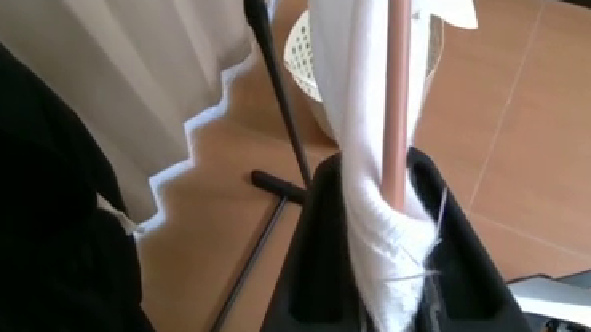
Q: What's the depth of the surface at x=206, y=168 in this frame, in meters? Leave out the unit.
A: 1.60
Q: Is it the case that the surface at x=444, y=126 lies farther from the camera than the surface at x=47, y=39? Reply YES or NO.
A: YES.
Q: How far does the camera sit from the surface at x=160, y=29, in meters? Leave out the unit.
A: 1.29
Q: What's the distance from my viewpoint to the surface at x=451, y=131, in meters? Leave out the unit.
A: 1.52
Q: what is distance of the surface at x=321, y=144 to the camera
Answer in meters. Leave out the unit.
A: 1.54
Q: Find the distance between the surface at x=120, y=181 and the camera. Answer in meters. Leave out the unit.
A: 1.36
